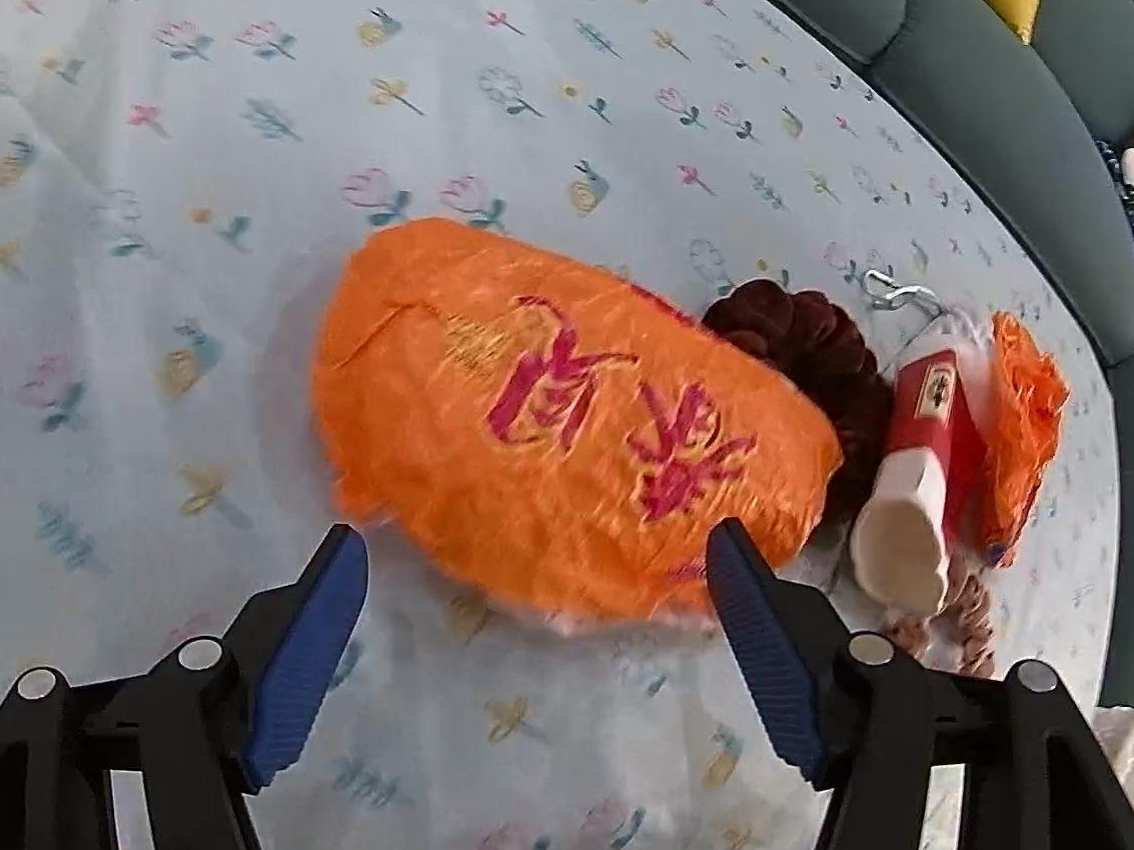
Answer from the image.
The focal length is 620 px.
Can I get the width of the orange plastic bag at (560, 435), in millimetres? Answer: 80 mm.
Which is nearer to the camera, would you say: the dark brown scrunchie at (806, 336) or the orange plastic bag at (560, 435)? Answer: The orange plastic bag.
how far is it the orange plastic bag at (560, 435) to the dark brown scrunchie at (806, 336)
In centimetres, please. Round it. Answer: 10 cm.
